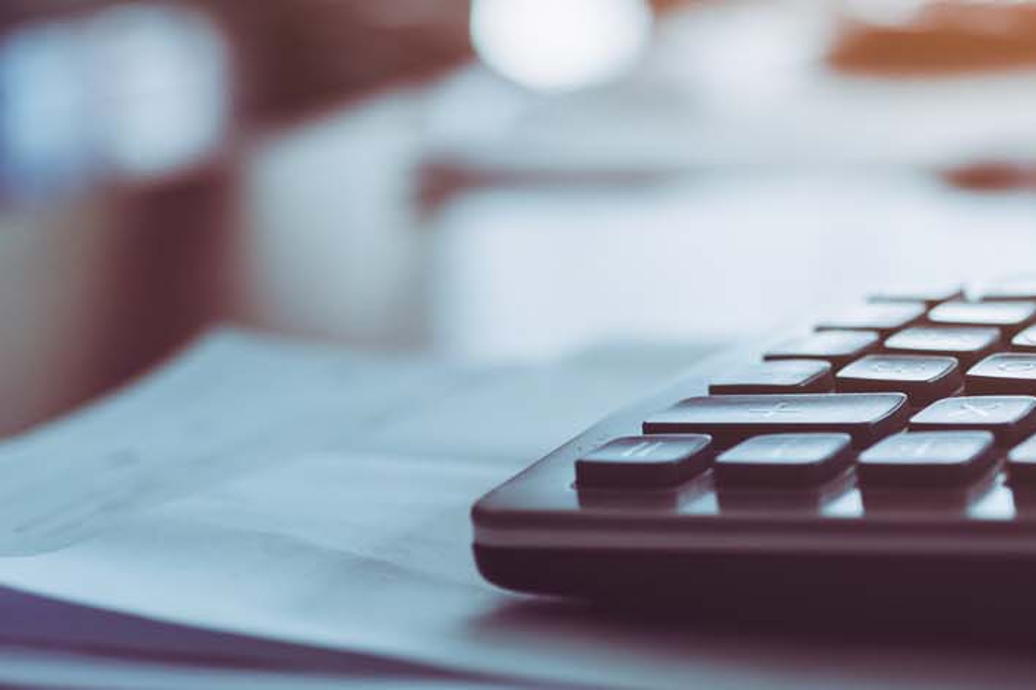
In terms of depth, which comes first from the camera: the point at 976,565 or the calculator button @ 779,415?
the point at 976,565
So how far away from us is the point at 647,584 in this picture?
about 22.5 cm
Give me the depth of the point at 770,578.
about 22.0 cm
